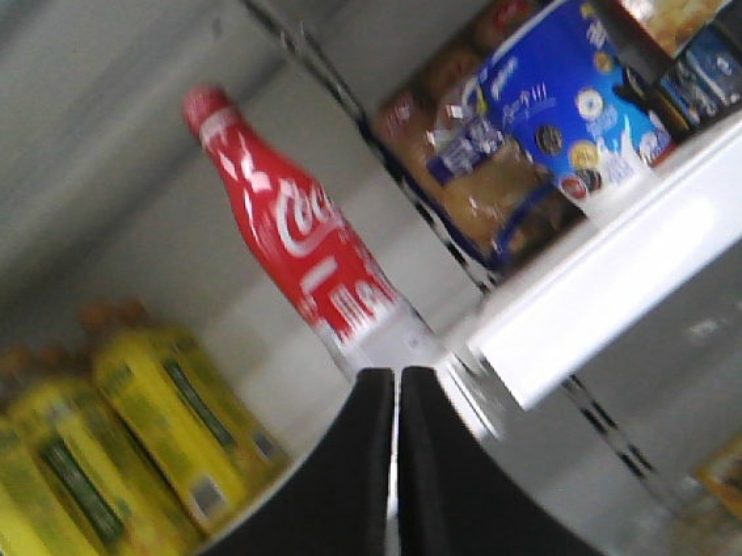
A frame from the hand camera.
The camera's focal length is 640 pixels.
Fingertip proximity: the coke at pixel column 300, row 260 or the blue cup at pixel column 569, row 89?
The coke.
